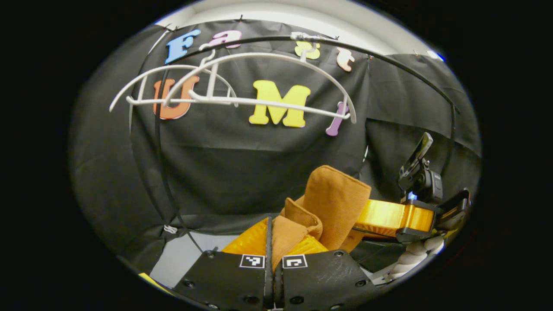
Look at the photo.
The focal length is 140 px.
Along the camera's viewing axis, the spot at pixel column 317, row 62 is 66 centimetres out.
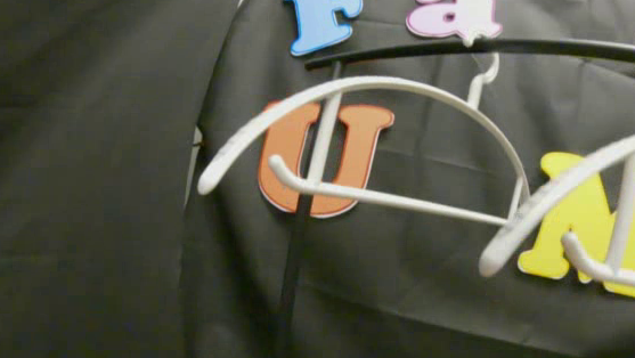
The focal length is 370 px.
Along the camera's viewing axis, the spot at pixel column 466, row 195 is 68 centimetres out.
